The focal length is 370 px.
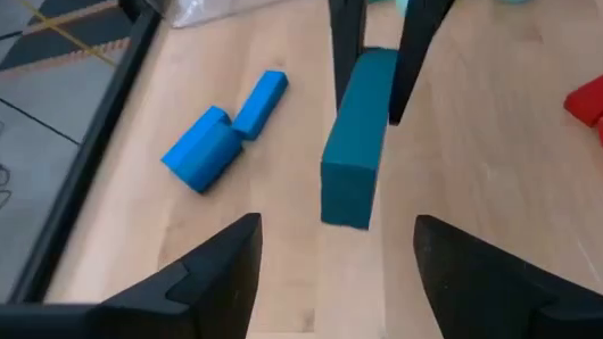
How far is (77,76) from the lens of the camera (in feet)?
7.627

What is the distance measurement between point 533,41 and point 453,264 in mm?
298

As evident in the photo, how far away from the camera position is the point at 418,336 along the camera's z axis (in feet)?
0.715

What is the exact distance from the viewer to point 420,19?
0.129 m

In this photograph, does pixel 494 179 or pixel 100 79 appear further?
pixel 100 79

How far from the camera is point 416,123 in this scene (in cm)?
29.7

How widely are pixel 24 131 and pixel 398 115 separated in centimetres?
264.3

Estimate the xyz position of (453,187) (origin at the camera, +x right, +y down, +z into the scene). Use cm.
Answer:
(10.8, 1.3, 25.9)

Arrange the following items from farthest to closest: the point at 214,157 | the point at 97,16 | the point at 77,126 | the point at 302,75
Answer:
the point at 97,16 → the point at 77,126 → the point at 302,75 → the point at 214,157

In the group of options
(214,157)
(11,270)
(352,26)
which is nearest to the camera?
(352,26)

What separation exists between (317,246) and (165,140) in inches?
8.44

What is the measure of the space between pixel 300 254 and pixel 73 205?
25.0 cm

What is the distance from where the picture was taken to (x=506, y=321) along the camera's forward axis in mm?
66

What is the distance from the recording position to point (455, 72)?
31.1 centimetres

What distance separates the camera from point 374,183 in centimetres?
9.1

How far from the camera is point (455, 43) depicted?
12.91 inches

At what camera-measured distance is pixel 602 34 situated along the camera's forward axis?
0.925 feet

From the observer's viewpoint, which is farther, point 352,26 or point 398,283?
point 398,283

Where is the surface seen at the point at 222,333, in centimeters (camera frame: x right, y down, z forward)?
(-1.5, 3.1, 6.9)

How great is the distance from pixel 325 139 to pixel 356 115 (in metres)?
0.215

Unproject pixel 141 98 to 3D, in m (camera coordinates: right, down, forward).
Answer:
(-0.192, -0.086, 0.446)

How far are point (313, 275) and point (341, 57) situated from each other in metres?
0.169

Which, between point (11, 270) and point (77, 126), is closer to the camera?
point (11, 270)
